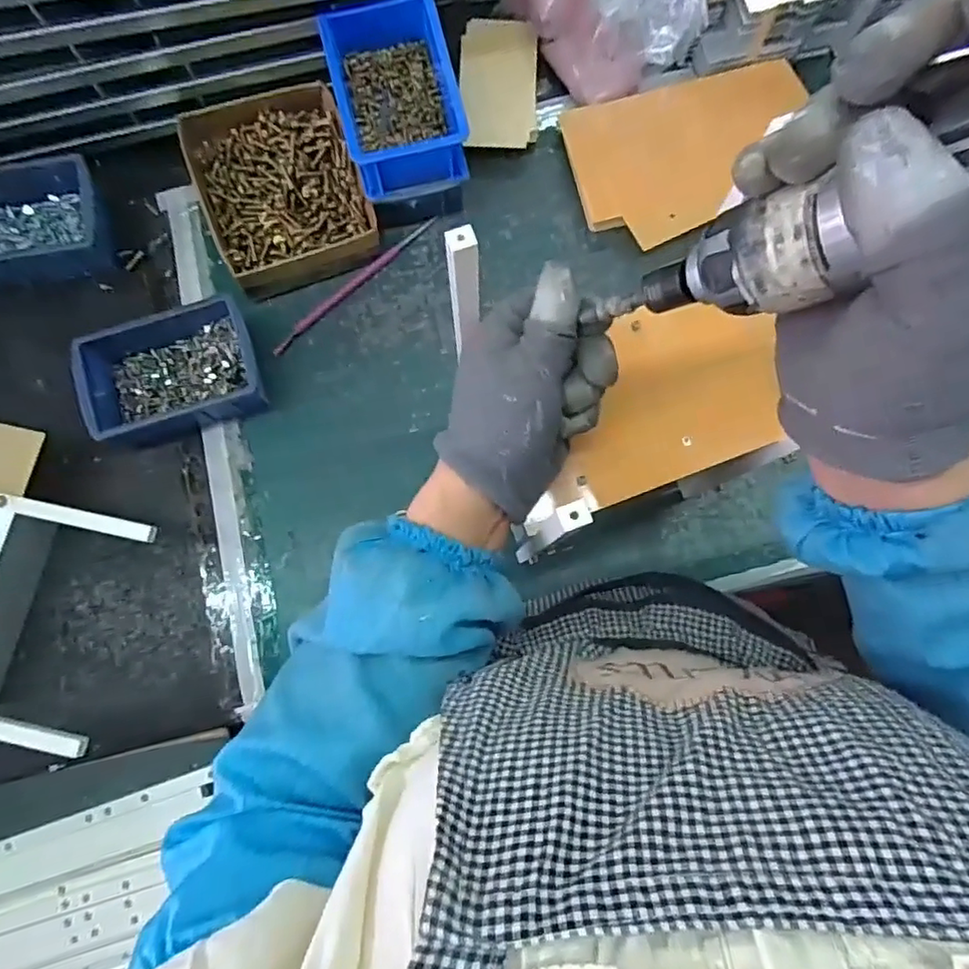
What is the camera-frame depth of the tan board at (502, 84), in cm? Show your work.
Edges: (498, 19), (497, 149)
Real size across the line of sight ≈ 12.6 cm
Size in the image = √((498 − 497)² + (149 − 19)²) = 130 px
Focal length ≈ 600 px
Distance = focal length × real size ÷ size in the image = 600 × 12.6 ÷ 130 = 58.2 cm
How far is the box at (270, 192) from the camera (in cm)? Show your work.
Edges: (245, 97), (314, 282)
Real size across the line of sight ≈ 18.6 cm
Size in the image = √((314 − 245)² + (282 − 97)²) = 197 px
Distance = focal length × real size ÷ size in the image = 600 × 18.6 ÷ 197 = 56.6 cm
